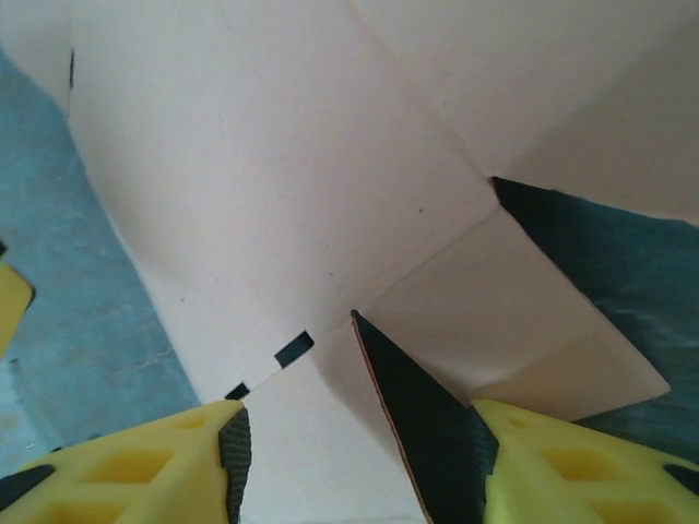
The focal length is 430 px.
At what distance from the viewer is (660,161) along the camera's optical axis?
6.7 cm

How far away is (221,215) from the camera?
149 millimetres

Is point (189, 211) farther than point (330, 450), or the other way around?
point (189, 211)

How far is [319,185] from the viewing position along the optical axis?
0.373 feet

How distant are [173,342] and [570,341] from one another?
184 millimetres

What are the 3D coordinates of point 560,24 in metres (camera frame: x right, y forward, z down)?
(0.035, 0.070, -0.039)

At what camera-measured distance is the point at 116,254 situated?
232 millimetres

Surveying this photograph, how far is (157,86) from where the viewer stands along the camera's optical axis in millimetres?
156

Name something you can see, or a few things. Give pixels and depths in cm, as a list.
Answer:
- paper box (273, 163): 12.4 cm

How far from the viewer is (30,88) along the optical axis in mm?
261

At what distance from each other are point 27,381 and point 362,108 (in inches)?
26.22

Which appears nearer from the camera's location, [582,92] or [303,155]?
[582,92]

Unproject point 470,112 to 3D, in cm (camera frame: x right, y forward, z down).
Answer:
(2.3, 8.3, -2.8)

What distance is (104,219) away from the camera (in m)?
0.232

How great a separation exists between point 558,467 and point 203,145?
5.33 inches

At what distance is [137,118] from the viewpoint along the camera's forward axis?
6.82 inches

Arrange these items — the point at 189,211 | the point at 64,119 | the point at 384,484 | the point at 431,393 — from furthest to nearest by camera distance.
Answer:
1. the point at 64,119
2. the point at 189,211
3. the point at 384,484
4. the point at 431,393

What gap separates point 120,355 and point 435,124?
262 mm
